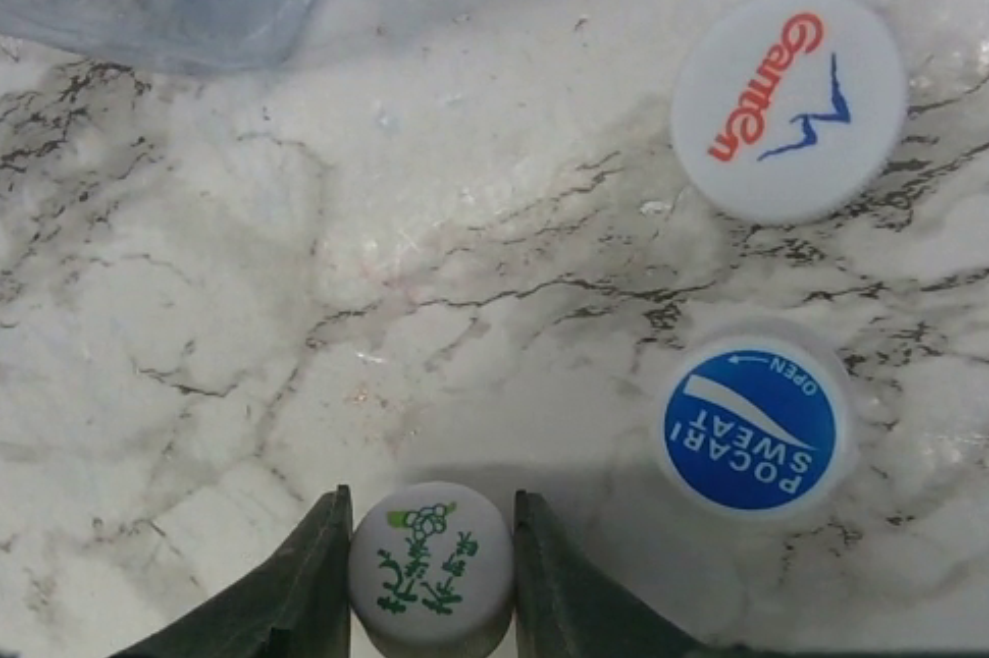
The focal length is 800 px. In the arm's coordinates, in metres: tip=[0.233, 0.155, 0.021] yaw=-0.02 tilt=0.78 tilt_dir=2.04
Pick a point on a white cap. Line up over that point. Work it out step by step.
White cap: pixel (792, 90)
Spot straight below the gripper: (443, 515)
Offset right in the picture: about 0.058 m
Offset up in the picture: about 0.070 m
Picture right, in the arm's axes = (cos(yaw), sin(yaw)) = (cos(-0.02), sin(-0.02)) = (1.000, -0.020)
Picture up, in the arm's axes = (-sin(yaw), cos(yaw)) = (0.020, 1.000)
Move = offset right * picture right + offset up * picture up = 0.058 * (1.000, -0.020) + 0.070 * (0.020, 1.000) = (0.059, 0.069) m
Goal = tip + move = (0.233, 0.155) + (0.059, 0.069) = (0.292, 0.224) m
Distance to move = sqrt(0.059^2 + 0.069^2) = 0.091 m
Lined up before the move (within 0.02 m)? 0.091 >= 0.02, so no
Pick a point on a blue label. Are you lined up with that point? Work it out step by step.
Blue label: pixel (747, 420)
Spot straight below the gripper: (443, 515)
Offset right in the picture: about 0.054 m
Offset up in the picture: about 0.023 m
Picture right, in the arm's axes = (cos(yaw), sin(yaw)) = (cos(-0.02), sin(-0.02)) = (1.000, -0.020)
Picture up, in the arm's axes = (-sin(yaw), cos(yaw)) = (0.020, 1.000)
Move = offset right * picture right + offset up * picture up = 0.054 * (1.000, -0.020) + 0.023 * (0.020, 1.000) = (0.054, 0.022) m
Goal = tip + move = (0.233, 0.155) + (0.054, 0.022) = (0.287, 0.177) m
Distance to move = sqrt(0.054^2 + 0.022^2) = 0.058 m
Lined up (within 0.02 m)? 0.058 >= 0.02, so no
